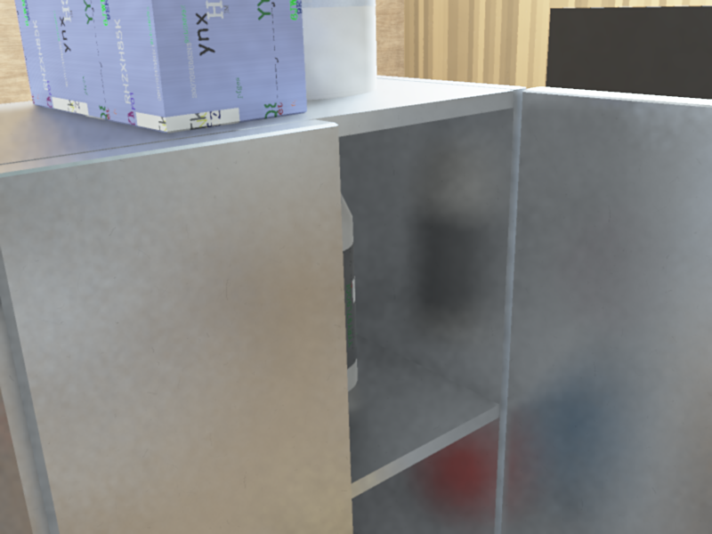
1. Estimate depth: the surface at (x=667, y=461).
The surface at (x=667, y=461) sits about 33.6 cm away.
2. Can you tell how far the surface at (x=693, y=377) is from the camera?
I'd say 31.6 cm.
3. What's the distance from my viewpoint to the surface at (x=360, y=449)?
Close to 37.0 cm.
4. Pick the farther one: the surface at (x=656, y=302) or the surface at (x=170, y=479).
It would be the surface at (x=656, y=302).
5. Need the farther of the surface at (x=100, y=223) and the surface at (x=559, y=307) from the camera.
I think the surface at (x=559, y=307).
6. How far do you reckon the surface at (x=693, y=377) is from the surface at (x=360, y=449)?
They're about 16.2 cm apart.
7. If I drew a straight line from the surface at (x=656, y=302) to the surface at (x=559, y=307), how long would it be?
~5.3 cm
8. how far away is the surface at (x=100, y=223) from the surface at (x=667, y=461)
It comes to 27.2 cm.
